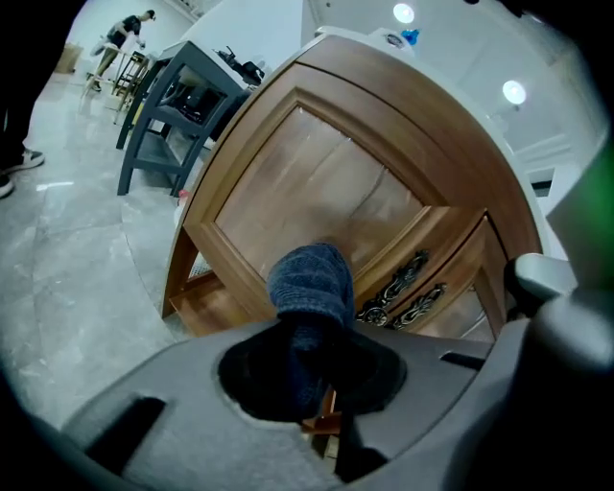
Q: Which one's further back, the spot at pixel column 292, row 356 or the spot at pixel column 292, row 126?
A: The spot at pixel column 292, row 126.
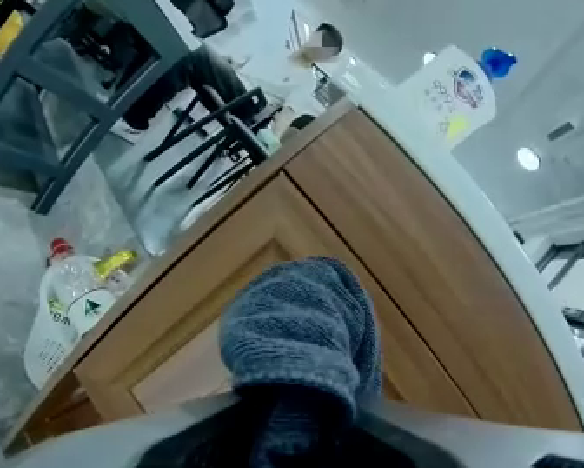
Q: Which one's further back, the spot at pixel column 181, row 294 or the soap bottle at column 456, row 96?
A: The soap bottle at column 456, row 96.
